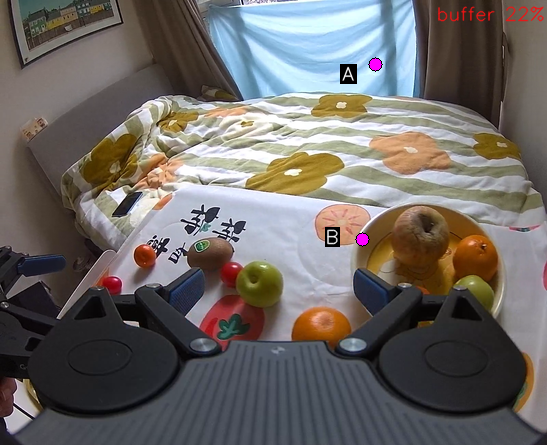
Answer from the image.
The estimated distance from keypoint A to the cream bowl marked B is 139.1 cm.
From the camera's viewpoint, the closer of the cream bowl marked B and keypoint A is the cream bowl marked B.
